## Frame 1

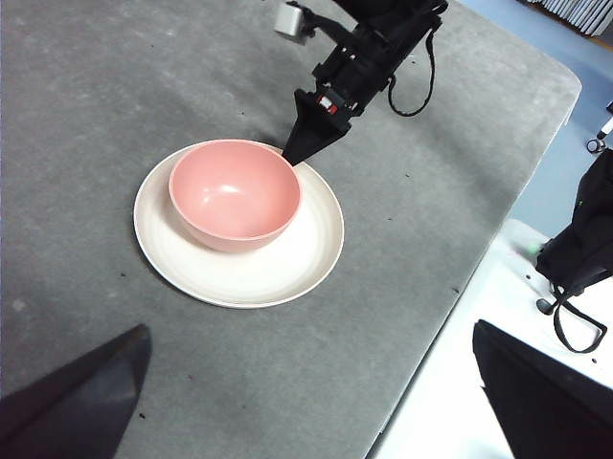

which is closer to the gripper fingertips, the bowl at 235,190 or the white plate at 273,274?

the white plate

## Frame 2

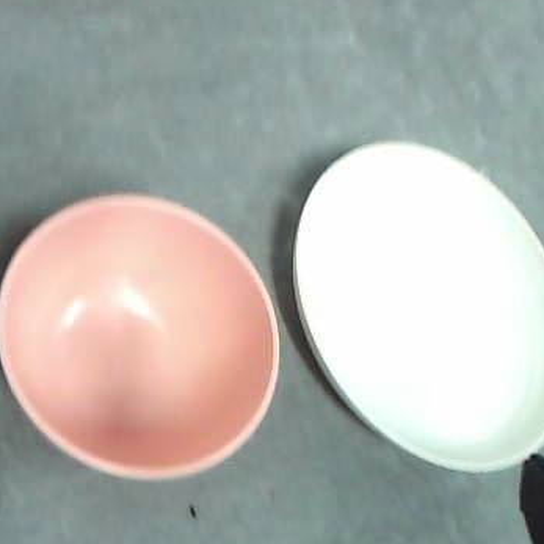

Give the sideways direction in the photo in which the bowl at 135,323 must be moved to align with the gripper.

right

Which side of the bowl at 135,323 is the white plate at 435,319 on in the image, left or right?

right

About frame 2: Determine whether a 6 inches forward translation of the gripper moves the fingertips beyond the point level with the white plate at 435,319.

no

